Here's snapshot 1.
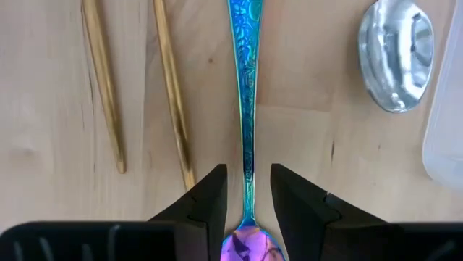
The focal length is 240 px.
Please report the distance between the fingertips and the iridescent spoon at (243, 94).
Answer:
3.6cm
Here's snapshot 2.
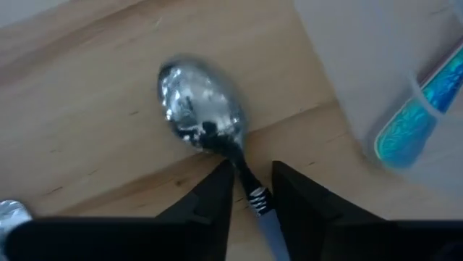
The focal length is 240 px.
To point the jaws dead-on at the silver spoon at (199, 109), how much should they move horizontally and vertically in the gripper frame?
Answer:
2.2cm left; 3.4cm up
